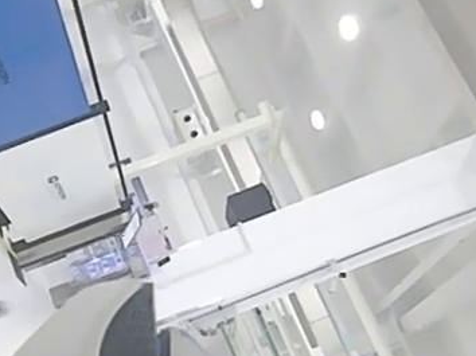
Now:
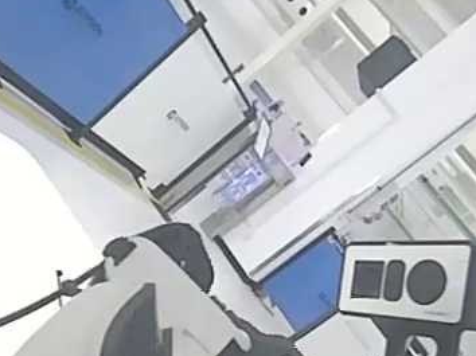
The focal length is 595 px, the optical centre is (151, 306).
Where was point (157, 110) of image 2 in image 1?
[41, 171]
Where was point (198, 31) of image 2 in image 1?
[99, 116]
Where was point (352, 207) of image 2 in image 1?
[193, 317]
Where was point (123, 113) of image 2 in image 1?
[5, 161]
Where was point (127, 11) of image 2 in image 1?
[37, 72]
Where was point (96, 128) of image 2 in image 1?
out of view
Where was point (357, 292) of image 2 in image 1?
out of view
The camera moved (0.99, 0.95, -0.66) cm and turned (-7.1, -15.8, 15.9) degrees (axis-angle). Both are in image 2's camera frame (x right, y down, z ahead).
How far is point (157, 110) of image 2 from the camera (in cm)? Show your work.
In image 1: (41, 171)
Lens distortion: small
With the camera's turn undone = (41, 171) rotated by (7.1, 15.8, -15.9) degrees = (160, 109)
Disparity in x = 160 - 157 = 3 px, too small to triangulate
Depth ≈ 288.7 cm
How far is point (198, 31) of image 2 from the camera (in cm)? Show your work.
In image 1: (99, 116)
Lens distortion: small
With the camera's turn undone = (99, 116) rotated by (7.1, 15.8, -15.9) degrees = (200, 31)
Disparity in x = 200 - 198 = 2 px, too small to triangulate
Depth ≈ 259.8 cm
